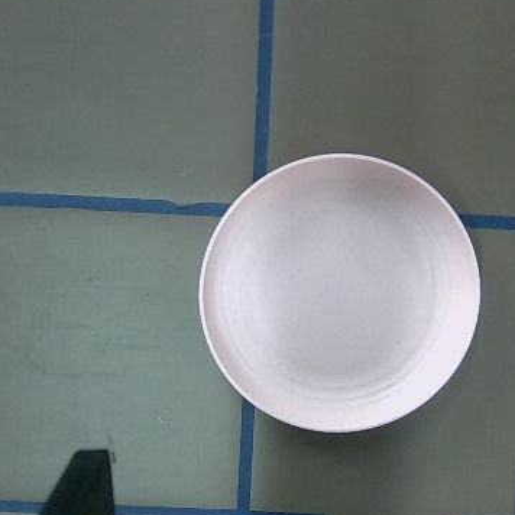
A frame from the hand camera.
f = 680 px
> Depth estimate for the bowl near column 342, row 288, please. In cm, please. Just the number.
49.8
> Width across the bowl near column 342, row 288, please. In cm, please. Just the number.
19.7
